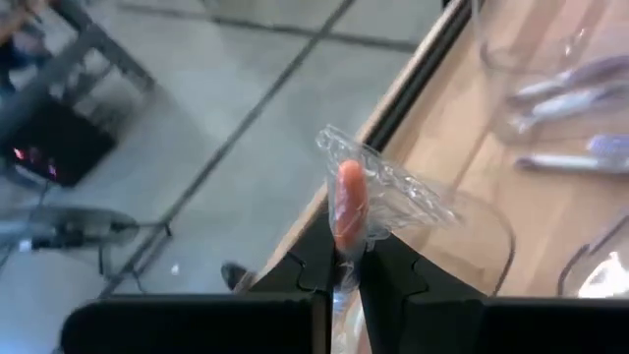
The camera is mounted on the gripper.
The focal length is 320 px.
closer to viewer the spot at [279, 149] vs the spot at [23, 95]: The spot at [279, 149].
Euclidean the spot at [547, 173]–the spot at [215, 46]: 3.07 m.
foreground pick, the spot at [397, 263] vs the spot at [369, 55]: The spot at [397, 263].
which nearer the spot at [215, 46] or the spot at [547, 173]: The spot at [547, 173].
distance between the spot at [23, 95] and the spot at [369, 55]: 2.53 m.
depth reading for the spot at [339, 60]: 2.10 m.
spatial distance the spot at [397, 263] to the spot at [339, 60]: 2.19 m.
